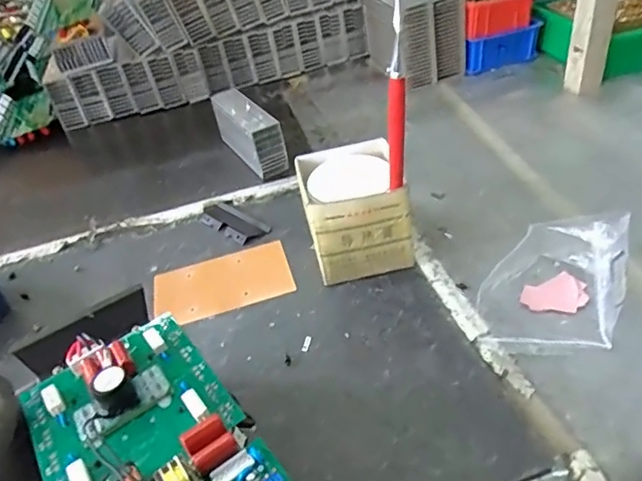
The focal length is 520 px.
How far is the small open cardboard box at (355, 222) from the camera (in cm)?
58.3
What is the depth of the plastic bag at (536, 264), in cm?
48.1
